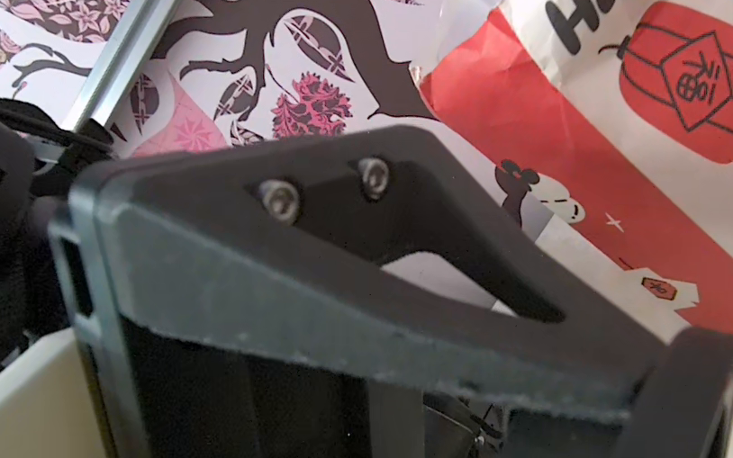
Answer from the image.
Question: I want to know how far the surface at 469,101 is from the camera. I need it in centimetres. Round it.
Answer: I'd estimate 21 cm.

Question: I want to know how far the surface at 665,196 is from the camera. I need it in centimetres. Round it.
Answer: Around 20 cm.

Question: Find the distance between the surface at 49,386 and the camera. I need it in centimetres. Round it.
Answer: 11 cm or so.

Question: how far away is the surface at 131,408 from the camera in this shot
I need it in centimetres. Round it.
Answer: 11 cm or so.

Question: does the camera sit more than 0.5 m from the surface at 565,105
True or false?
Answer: False

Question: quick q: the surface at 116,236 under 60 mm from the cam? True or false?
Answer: False

